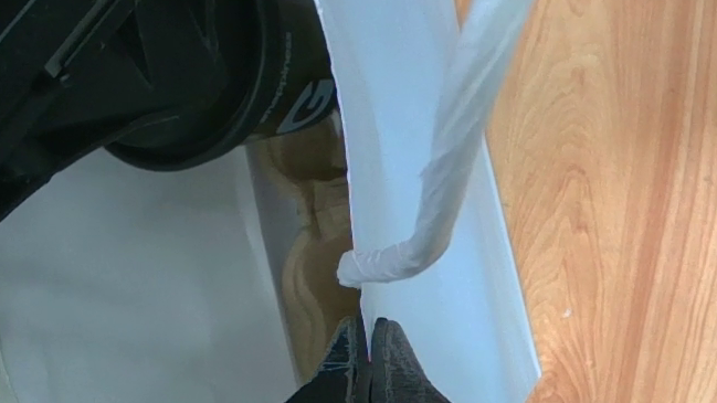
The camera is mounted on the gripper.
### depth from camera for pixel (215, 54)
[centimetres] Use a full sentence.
Measured from the camera, pixel (215, 54) is 21.2 cm away.

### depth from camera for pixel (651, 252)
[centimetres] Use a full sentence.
Measured from the camera, pixel (651, 252) is 34.6 cm away.

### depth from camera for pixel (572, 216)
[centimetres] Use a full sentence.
Measured from the camera, pixel (572, 216) is 36.0 cm away.

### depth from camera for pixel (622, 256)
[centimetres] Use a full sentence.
Measured from the camera, pixel (622, 256) is 35.1 cm away.

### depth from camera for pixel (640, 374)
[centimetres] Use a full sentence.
Measured from the camera, pixel (640, 374) is 34.3 cm away.

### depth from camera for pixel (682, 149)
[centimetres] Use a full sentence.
Measured from the camera, pixel (682, 149) is 34.5 cm away.

